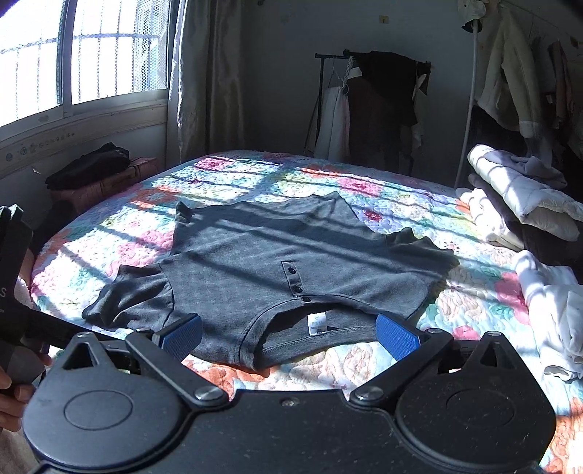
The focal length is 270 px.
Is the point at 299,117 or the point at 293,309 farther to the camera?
the point at 299,117

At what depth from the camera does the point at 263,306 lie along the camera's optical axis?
38.7 centimetres

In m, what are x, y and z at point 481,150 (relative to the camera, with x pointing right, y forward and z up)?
(0.665, 0.709, 0.355)

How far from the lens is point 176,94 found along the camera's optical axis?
1.070 meters

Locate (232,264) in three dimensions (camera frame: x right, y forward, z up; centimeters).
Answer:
(-9.8, 47.0, -1.9)

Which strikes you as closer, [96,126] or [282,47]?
[96,126]

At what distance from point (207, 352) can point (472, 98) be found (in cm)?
150.9

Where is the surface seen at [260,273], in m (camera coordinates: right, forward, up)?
(-0.046, 0.450, -0.033)

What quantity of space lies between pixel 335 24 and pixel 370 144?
0.839 metres

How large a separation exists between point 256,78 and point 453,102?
1127mm

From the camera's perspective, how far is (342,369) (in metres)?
0.318

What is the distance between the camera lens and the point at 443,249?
527mm

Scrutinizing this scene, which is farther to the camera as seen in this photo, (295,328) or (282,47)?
(282,47)

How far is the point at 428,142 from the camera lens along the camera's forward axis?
118.8 cm

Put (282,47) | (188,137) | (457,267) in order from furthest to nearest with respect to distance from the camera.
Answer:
(282,47) → (188,137) → (457,267)

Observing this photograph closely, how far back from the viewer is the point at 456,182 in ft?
4.025

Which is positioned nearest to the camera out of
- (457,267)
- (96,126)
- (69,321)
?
(69,321)

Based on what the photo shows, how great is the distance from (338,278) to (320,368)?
0.548 feet

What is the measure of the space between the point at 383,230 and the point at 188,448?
0.620 meters

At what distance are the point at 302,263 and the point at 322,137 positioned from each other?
1.043 meters

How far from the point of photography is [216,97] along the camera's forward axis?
1248 millimetres

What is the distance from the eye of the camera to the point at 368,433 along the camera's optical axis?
4.4cm

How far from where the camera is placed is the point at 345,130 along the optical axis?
1229mm
